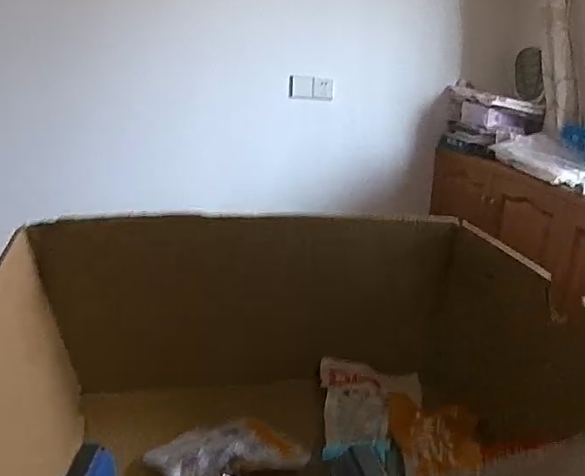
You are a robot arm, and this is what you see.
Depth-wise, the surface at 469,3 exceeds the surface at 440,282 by 1.71 m.
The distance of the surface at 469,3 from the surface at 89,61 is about 1.58 m.
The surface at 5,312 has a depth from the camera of 0.23 m.
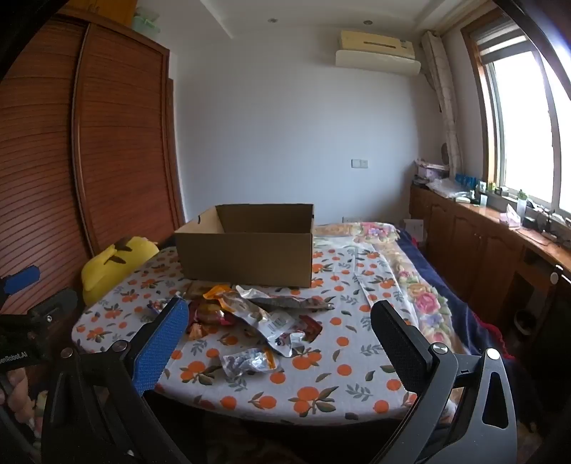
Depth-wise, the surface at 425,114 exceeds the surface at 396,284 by 1.27 m.
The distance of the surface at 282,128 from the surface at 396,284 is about 1.99 m.
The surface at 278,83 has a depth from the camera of 1.83 m.
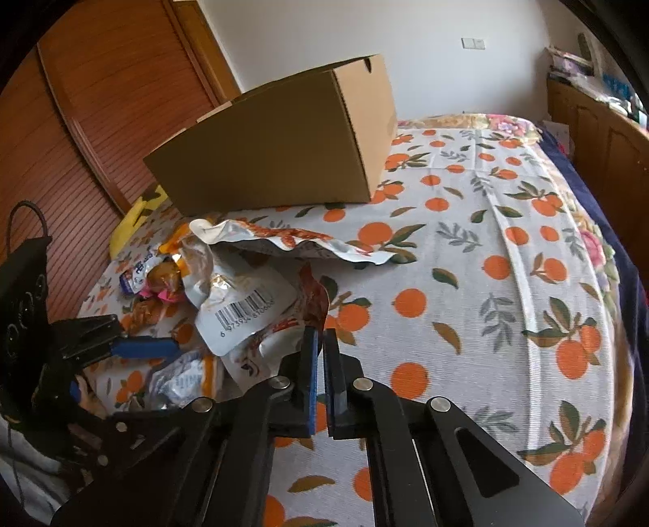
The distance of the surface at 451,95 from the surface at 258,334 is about 2.06 m.
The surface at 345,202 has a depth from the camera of 0.23 m.
